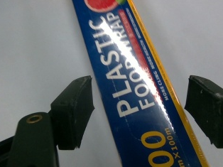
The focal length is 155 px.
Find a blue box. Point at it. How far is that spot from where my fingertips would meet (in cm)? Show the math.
Where the fingertips would meet: pixel (143, 93), depth ≈ 11.2 cm
Blue box: pixel (133, 95), depth ≈ 10.6 cm
Forward = object depth − fingertip depth = 10.6 − 11.2 = -0.6 cm
Right of the fingertips ≈ -0.7 cm
Down from the fingertips ≈ 0.1 cm
Total distance = √(forward² + right² + down²) = √((-0.6)² + (-0.7)² + 0.1²) = 0.9 cm
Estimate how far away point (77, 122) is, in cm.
7.3
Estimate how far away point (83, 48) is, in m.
0.179
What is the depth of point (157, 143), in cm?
9.6
